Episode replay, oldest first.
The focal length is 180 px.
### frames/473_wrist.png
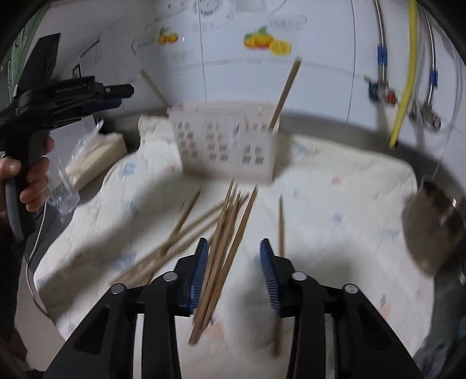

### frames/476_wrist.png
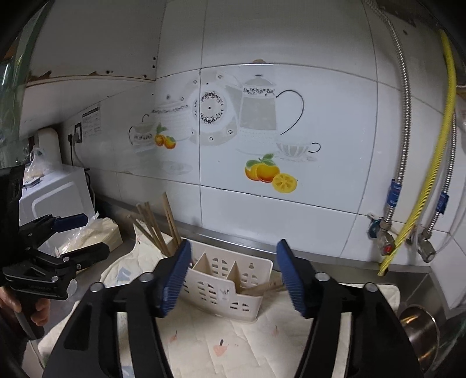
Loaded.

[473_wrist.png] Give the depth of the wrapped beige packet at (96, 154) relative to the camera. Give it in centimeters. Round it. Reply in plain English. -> The depth of the wrapped beige packet at (96, 154) is 42 cm.
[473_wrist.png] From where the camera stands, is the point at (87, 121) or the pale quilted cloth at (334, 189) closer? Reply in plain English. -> Of the point at (87, 121) and the pale quilted cloth at (334, 189), the shallower in depth is the pale quilted cloth at (334, 189).
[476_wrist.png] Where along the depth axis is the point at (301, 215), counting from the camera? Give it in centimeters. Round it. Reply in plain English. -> From the look of it, the point at (301, 215) is 33 cm from the camera.
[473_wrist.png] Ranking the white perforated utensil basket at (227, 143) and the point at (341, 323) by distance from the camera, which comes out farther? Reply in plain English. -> Of the white perforated utensil basket at (227, 143) and the point at (341, 323), the camera is farther from the white perforated utensil basket at (227, 143).
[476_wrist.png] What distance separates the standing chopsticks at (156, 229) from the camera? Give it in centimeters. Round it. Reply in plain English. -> From where the picture was taken, the standing chopsticks at (156, 229) are about 28 cm away.
